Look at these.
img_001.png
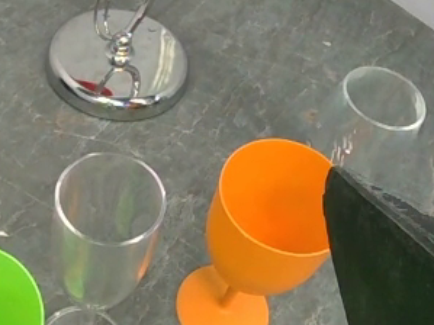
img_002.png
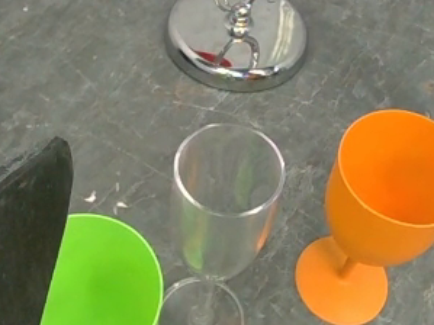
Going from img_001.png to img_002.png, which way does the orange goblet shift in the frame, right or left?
right
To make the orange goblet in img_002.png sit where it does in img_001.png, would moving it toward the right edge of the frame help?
no
